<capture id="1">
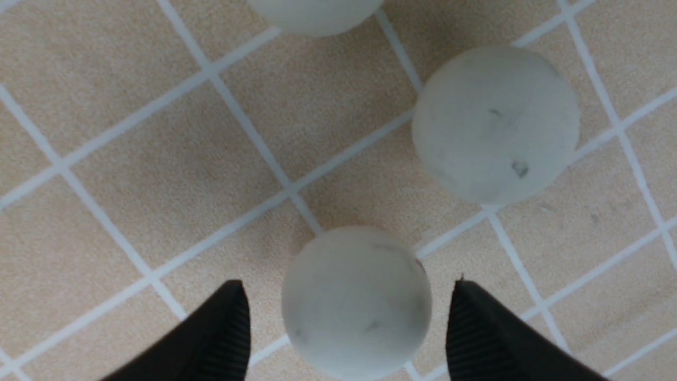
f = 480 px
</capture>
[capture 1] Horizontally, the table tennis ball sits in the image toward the right.
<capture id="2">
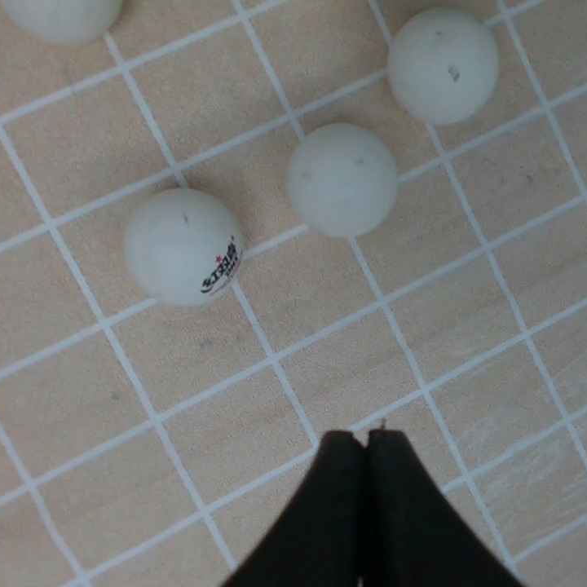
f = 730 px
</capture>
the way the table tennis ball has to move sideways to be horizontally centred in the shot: right.
